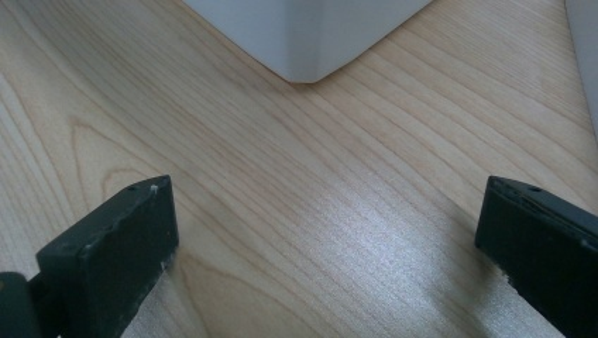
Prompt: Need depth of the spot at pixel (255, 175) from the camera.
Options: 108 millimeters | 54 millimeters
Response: 108 millimeters

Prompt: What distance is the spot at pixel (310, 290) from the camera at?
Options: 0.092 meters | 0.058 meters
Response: 0.092 meters

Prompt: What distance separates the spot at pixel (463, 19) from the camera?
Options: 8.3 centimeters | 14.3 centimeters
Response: 14.3 centimeters

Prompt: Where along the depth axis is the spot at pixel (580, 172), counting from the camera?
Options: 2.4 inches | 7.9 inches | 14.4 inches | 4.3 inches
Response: 4.3 inches

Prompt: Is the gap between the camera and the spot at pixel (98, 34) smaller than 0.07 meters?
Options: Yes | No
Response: No

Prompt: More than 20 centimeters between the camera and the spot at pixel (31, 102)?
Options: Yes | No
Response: No

